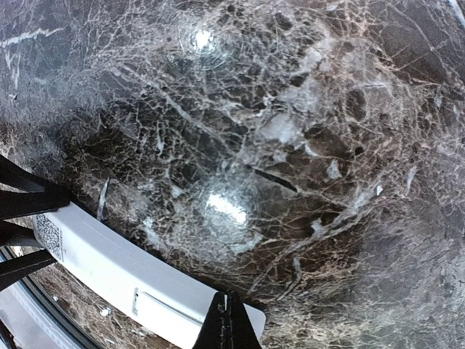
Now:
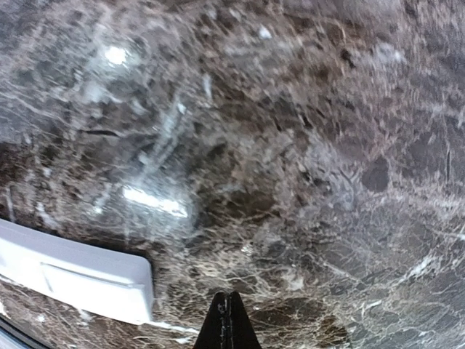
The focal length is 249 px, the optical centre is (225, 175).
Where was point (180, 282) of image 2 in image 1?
[283, 337]
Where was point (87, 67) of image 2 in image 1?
[282, 94]
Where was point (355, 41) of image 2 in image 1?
out of view
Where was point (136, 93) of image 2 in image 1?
[337, 154]
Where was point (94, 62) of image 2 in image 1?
[295, 93]
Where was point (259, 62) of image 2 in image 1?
[458, 170]
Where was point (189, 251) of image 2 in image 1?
[312, 316]
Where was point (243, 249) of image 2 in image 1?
[361, 325]
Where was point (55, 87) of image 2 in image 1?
[226, 99]
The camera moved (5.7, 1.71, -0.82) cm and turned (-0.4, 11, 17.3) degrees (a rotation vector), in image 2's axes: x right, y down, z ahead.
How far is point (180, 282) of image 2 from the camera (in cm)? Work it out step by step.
Same point in image 1: (283, 337)
Lens distortion: too large to triangulate
Depth: about 12.4 cm
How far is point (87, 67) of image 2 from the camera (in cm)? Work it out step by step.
Same point in image 1: (282, 94)
Lens distortion: too large to triangulate
Depth: about 9.3 cm
